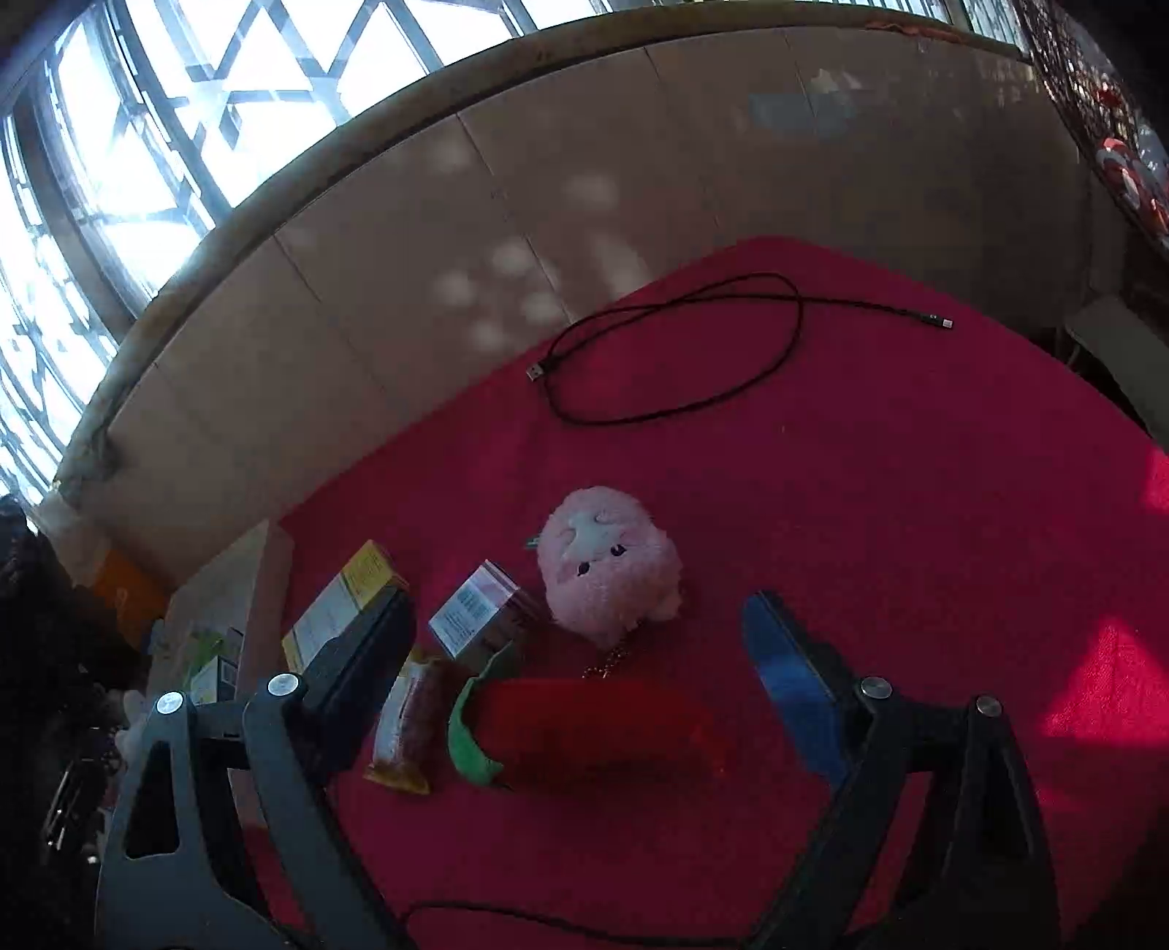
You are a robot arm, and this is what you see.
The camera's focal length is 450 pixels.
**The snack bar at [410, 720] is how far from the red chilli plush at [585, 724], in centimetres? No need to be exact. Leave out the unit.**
11

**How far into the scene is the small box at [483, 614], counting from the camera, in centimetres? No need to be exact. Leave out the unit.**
21

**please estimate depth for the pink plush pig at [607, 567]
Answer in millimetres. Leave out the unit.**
187

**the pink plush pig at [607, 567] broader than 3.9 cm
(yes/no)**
Yes

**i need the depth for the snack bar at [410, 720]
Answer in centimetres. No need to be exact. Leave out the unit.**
19

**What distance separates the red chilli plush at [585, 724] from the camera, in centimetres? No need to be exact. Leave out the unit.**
14

